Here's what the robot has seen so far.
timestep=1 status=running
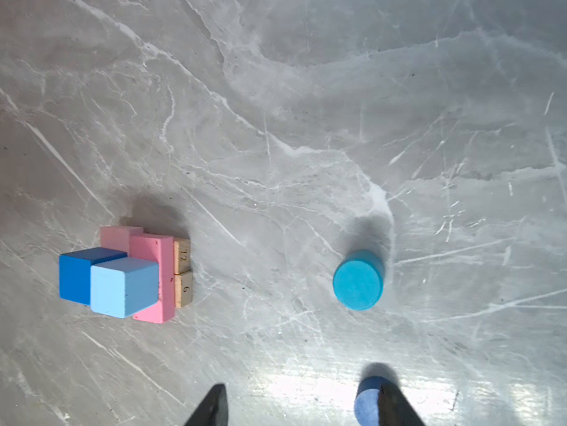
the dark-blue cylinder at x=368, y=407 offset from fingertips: Right 1.7 inches, down 4.2 inches and forward 2.8 inches.
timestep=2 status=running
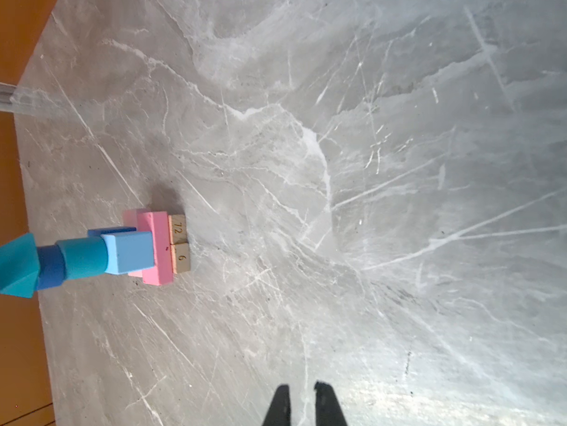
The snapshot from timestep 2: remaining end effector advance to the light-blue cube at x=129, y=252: 6.3 inches.
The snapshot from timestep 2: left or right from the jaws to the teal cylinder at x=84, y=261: Left.
